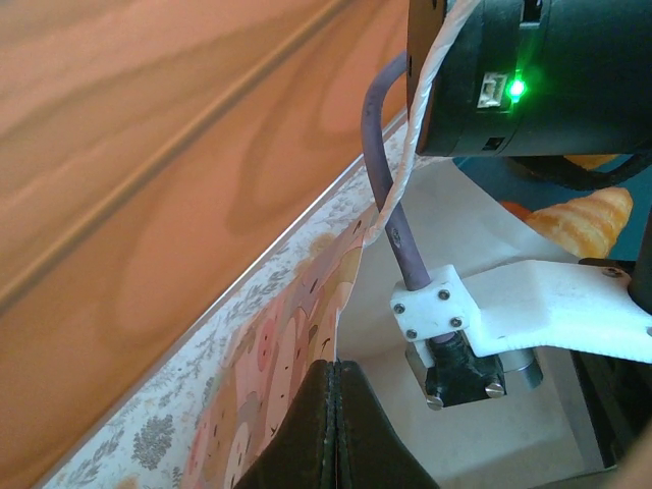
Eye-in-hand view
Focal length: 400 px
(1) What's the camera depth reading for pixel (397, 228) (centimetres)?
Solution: 11.6 cm.
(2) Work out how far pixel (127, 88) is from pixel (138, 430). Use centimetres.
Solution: 39.2 cm.
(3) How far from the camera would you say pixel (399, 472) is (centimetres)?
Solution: 5.2 cm.
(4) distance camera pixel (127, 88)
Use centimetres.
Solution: 43.4 cm.
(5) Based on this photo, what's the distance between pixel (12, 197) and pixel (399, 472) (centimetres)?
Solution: 49.0 cm.
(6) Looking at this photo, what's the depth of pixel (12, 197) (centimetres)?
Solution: 40.3 cm.
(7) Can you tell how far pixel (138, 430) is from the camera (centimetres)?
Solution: 46.2 cm.
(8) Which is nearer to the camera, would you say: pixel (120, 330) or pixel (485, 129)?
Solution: Pixel (485, 129).
